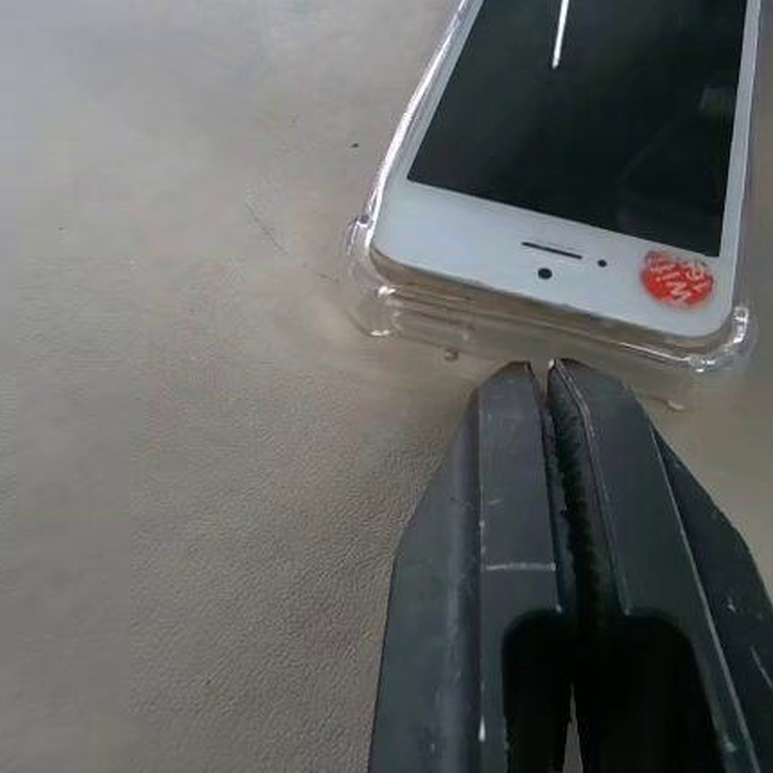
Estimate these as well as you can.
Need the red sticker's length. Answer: Probably 1.1 centimeters.
